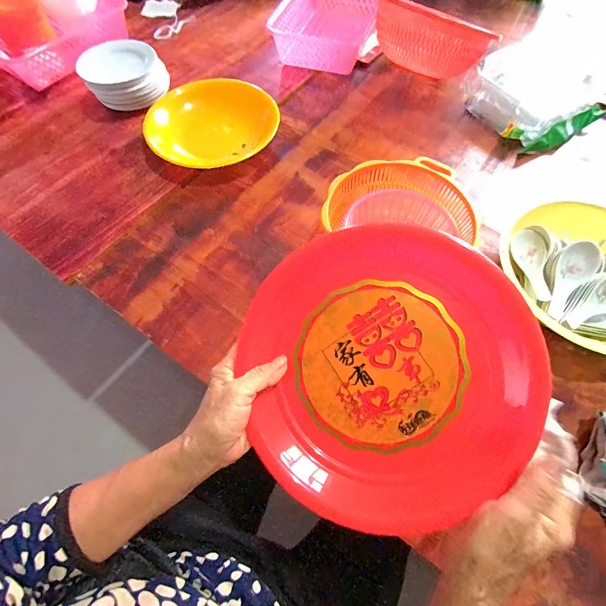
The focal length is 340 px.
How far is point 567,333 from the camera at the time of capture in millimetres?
446

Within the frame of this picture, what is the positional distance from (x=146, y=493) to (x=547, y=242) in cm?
59.1

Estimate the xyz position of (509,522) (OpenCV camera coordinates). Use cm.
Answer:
(14.5, 15.5, 23.8)

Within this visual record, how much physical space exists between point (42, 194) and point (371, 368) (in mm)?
663

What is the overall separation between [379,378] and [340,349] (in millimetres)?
44

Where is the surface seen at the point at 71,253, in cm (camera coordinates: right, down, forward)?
(-37.9, -8.0, 55.4)

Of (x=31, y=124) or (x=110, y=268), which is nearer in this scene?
(x=110, y=268)

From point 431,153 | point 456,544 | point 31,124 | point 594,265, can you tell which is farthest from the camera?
point 31,124

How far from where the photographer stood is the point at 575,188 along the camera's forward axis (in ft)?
2.06

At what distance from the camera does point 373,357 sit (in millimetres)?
317

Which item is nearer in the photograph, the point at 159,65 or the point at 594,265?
the point at 594,265

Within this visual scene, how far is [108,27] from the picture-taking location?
0.77 m

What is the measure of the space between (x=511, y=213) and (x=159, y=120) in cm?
68.0

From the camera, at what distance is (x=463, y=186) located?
0.63 metres

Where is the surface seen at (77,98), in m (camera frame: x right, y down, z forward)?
(-0.489, -0.442, 0.734)

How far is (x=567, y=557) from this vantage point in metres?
0.36

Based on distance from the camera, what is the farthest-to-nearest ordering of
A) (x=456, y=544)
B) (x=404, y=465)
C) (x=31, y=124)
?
(x=31, y=124) → (x=404, y=465) → (x=456, y=544)

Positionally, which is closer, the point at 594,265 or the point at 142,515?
the point at 142,515

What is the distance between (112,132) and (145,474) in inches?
27.20

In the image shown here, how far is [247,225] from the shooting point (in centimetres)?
57.4

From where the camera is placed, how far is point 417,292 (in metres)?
0.32

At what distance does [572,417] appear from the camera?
0.43 m

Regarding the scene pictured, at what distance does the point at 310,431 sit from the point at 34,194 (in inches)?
25.80
